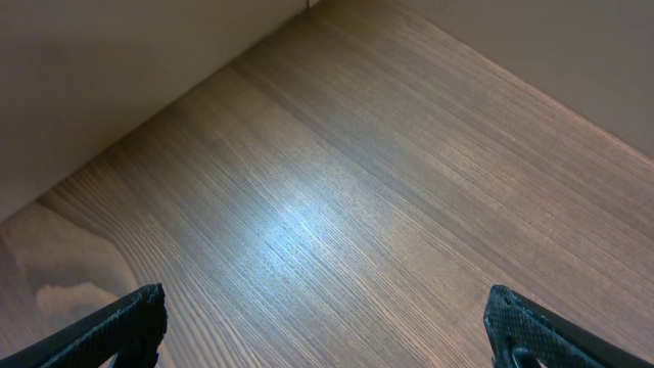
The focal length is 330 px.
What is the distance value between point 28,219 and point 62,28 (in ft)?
0.844

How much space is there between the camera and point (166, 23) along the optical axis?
418 millimetres

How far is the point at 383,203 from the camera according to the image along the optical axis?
415 mm

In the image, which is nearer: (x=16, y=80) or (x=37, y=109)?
(x=16, y=80)

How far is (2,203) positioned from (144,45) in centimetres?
27.1

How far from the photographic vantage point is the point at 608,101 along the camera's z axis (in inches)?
16.42

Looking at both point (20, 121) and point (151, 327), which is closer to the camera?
point (151, 327)

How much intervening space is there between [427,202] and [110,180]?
0.424 meters

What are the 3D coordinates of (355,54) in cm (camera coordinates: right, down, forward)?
(4.2, -20.6, 52.4)

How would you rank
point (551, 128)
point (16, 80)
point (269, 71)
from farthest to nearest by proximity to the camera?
point (269, 71) → point (551, 128) → point (16, 80)

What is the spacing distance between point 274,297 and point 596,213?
398 millimetres

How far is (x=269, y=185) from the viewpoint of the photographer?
43.2cm

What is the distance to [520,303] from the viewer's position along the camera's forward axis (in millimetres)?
80

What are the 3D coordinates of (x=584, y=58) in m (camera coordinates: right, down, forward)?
(0.316, -0.156, 0.407)

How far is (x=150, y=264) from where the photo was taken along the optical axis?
1.309ft

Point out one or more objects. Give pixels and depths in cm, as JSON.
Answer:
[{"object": "pale wall", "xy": [102, 83], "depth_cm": 41.0}]

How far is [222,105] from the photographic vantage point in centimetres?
49.2

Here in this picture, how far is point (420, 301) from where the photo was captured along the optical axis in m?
0.365
